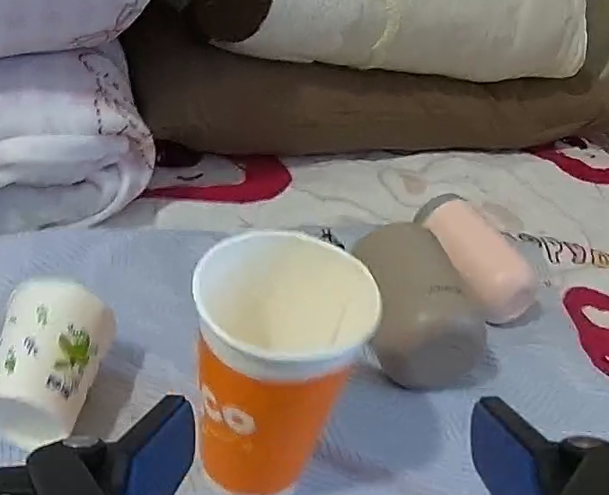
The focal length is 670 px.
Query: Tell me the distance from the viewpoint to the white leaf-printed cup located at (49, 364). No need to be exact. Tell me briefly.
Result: Estimated at 333 millimetres.
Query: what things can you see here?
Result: two paper cups, a grey-brown rounded object, a pink bottle-like object, some folded bedding and two gripper jaws.
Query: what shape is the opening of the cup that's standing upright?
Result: round
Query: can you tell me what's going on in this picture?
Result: a gripper is facing an upright paper cup on a cloth-covered bed, with a few other items lying around it and folded bedding behind.
